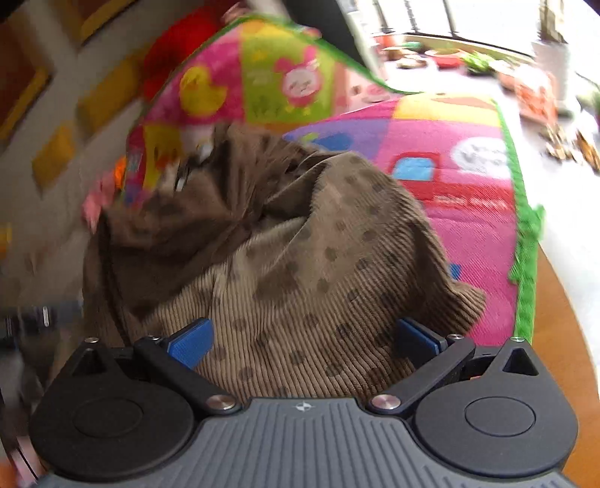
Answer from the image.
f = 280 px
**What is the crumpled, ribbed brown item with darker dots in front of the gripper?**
It is a piece of fabric that looks like a garment.

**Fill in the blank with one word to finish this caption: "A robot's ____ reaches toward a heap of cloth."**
Gripper

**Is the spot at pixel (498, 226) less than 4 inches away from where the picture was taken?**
No.

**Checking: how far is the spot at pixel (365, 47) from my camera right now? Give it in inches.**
About 39.6 inches.

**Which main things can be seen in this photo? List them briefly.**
Gripper, brown spotted cloth, colourful cartoon mat

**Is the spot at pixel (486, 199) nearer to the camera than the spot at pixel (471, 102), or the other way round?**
The spot at pixel (486, 199).

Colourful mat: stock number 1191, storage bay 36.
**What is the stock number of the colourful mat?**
Stock number 1191

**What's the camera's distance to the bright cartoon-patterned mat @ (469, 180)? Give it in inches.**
About 8.1 inches.

